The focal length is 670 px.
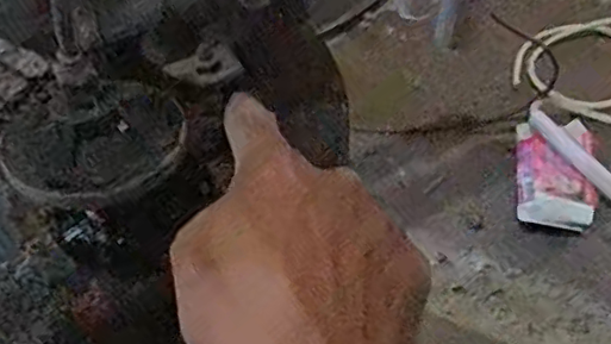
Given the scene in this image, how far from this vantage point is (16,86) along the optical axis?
35.8 cm

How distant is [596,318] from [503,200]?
0.528 feet

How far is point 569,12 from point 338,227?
84.2 cm

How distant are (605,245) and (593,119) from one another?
188mm

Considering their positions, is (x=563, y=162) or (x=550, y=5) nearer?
(x=563, y=162)

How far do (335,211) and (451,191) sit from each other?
0.497m

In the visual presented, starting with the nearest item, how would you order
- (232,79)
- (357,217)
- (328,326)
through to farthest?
(328,326) → (357,217) → (232,79)

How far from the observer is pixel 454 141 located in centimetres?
77.5

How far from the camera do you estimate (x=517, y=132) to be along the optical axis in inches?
29.97

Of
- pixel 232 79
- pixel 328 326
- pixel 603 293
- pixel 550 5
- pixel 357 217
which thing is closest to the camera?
pixel 328 326

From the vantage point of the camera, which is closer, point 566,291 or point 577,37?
point 566,291

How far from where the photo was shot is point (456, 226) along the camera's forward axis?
68.9 cm

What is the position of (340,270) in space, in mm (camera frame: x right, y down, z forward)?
(12, 35, 235)

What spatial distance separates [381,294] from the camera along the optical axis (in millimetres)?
240

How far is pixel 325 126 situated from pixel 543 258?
36.0 cm

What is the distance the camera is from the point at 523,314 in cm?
60.5

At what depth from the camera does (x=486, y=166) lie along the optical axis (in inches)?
29.03

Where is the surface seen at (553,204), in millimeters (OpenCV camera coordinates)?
(251, 32, 656)

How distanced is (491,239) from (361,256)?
458 millimetres

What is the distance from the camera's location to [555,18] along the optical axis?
0.952m

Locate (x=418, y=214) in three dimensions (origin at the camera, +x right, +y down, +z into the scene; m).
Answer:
(0.122, 0.046, 0.710)

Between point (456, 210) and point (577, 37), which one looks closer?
point (456, 210)

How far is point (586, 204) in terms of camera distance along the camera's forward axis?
65.6 cm
